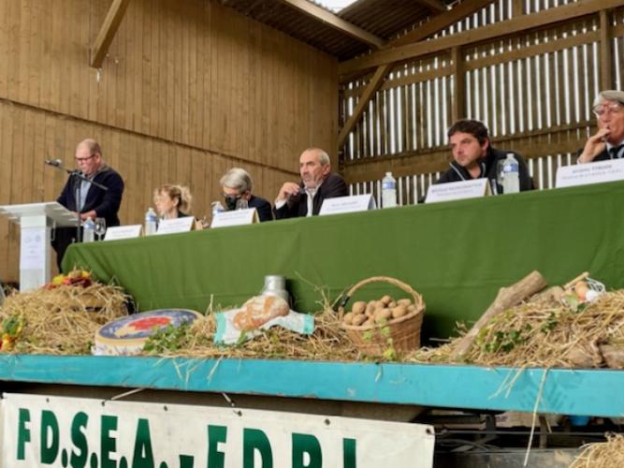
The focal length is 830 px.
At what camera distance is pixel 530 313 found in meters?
2.31

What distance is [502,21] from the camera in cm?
1109

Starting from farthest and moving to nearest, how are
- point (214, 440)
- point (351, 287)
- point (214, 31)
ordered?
1. point (214, 31)
2. point (351, 287)
3. point (214, 440)

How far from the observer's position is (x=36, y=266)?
16.5 ft

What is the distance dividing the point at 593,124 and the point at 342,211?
25.8ft

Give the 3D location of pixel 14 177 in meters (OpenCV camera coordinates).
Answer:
(-2.88, -0.55, 7.98)

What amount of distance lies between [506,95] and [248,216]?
8.18 metres

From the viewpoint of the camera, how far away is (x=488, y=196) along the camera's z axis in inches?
113

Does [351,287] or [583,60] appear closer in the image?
[351,287]

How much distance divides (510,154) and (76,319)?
207cm

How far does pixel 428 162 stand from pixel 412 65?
1522 millimetres

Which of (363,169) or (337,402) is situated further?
(363,169)

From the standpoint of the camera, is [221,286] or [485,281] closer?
[485,281]

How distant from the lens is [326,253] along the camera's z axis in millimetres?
3289

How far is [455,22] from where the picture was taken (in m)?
11.7

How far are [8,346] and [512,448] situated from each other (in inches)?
88.7

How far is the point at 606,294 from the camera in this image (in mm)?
2255

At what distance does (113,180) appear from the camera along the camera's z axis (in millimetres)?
5763

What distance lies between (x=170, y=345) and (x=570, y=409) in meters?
1.50

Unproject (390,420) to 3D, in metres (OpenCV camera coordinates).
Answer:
(0.24, 0.58, 2.60)

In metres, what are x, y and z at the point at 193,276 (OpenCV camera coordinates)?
(-0.54, 0.19, 3.75)

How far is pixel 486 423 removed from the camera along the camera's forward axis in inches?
138

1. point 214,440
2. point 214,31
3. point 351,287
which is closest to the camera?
point 214,440
